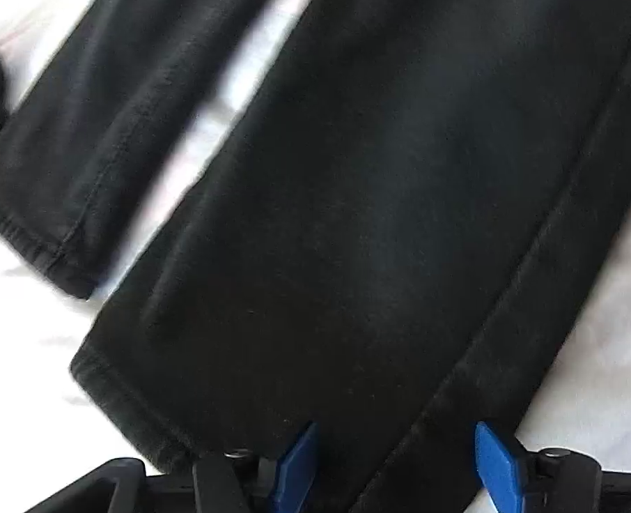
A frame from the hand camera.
Question: depth of the surface at (x=27, y=392)
No need to be exact.
Answer: 28 cm

Question: Depth estimate for the surface at (x=595, y=179), please. No need to be exact.
Answer: 17 cm

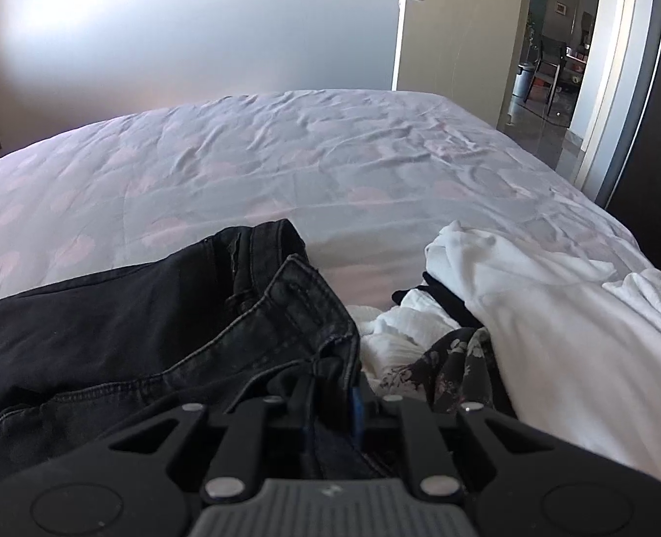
Question: depth of the surface at (x=628, y=349)
No need to be exact.
Answer: 21 cm

Question: Depth estimate for the surface at (x=175, y=164), please. No need to be exact.
Answer: 66 cm

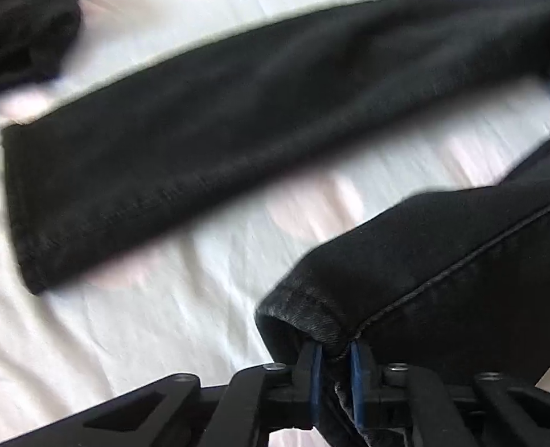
Question: depth of the surface at (x=144, y=69)
No need to be exact.
Answer: 37 cm

Question: Depth estimate for the surface at (x=511, y=21), please. No need to be exact.
Answer: 39 cm

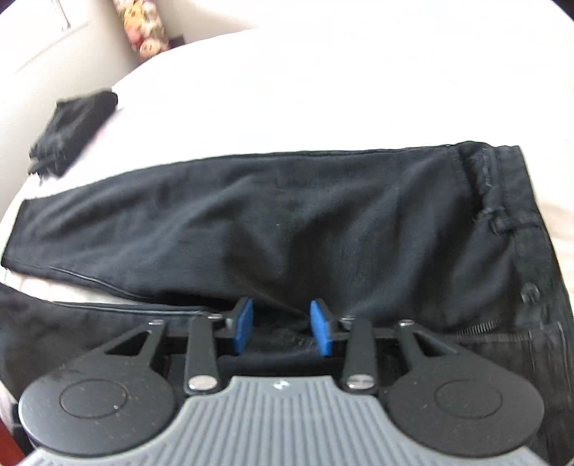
Question: depth of the surface at (x=325, y=82)
No need to be exact.
Answer: 43 cm

Question: Depth estimate for the surface at (x=426, y=251), please. No need to be exact.
Answer: 19 cm

